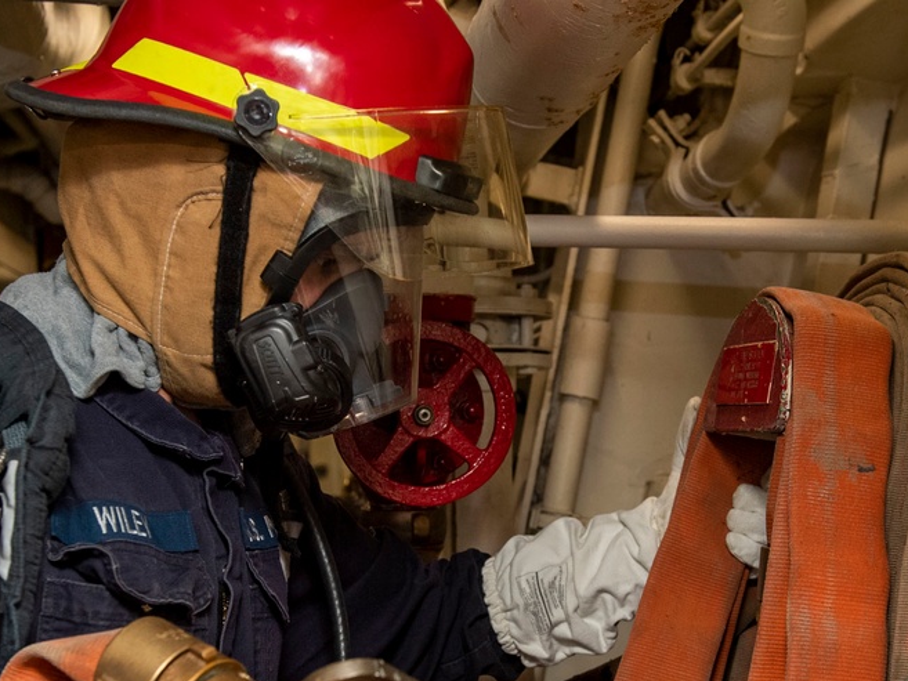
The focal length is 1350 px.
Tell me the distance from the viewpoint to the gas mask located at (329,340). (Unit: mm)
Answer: about 1051 mm
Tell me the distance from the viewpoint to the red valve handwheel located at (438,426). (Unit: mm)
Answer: about 1407 mm
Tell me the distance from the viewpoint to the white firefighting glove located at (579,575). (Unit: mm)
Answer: about 1182 mm
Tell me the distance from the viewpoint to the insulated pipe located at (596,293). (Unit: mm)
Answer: about 1615 mm
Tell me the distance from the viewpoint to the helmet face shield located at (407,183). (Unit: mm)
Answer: about 1034 mm
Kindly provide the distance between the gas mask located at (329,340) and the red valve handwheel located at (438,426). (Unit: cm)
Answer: about 37.1 cm
